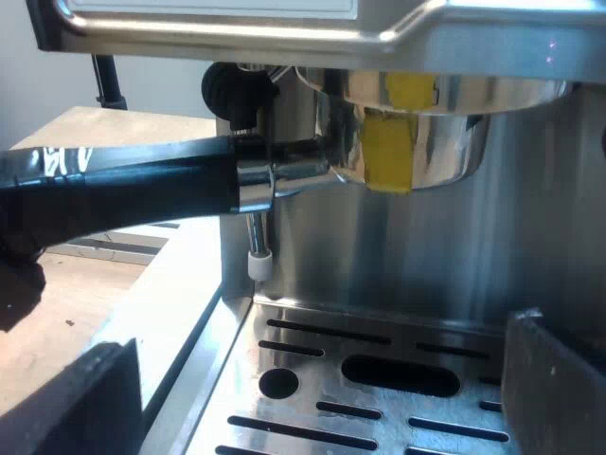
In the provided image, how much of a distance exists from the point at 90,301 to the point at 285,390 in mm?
201

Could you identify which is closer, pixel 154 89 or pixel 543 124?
pixel 543 124

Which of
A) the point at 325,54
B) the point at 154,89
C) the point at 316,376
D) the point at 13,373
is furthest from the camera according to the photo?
the point at 154,89

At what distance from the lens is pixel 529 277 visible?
0.282 meters

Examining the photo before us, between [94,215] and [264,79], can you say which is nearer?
[94,215]

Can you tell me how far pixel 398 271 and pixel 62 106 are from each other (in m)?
1.097

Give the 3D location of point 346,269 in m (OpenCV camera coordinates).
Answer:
(0.018, 0.017, 0.301)

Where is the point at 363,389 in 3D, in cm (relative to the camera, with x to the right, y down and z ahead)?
(2.4, 7.1, 27.1)

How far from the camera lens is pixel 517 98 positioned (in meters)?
0.153

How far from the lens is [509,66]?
125 millimetres

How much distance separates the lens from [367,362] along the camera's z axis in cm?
28.9

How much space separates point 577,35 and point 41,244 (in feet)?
0.491

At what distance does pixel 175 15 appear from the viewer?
0.445 ft

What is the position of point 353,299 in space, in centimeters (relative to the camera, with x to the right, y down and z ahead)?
(2.3, 3.3, 31.1)

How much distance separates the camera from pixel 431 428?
25.3 cm

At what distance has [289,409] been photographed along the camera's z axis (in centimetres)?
26.1

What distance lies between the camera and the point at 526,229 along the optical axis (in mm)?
269

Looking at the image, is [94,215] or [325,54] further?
[94,215]

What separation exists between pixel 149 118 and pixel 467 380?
0.521m

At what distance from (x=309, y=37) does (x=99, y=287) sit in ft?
1.118

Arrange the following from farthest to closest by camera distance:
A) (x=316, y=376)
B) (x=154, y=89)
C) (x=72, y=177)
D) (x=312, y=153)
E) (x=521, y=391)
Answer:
(x=154, y=89), (x=316, y=376), (x=312, y=153), (x=72, y=177), (x=521, y=391)

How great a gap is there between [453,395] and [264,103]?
159 mm

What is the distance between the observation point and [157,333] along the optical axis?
311 mm
